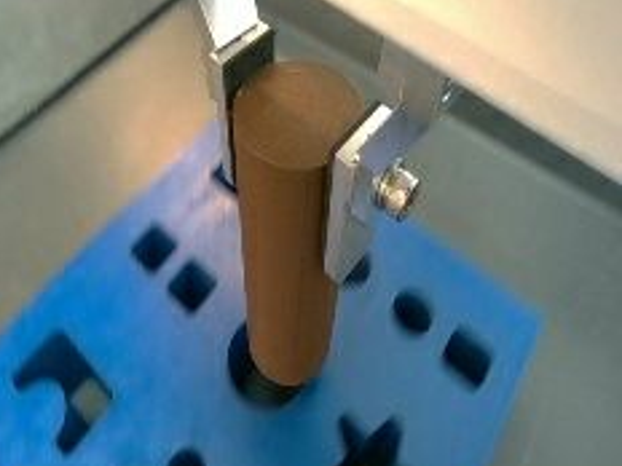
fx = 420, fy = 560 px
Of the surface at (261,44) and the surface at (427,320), the surface at (261,44) is higher.
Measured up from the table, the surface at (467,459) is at 50 mm.
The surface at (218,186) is 51 mm above the table.
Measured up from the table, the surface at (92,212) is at 0 mm.
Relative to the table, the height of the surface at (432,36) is 207 mm.
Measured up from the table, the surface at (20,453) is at 52 mm.
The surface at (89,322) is 52 mm above the table.
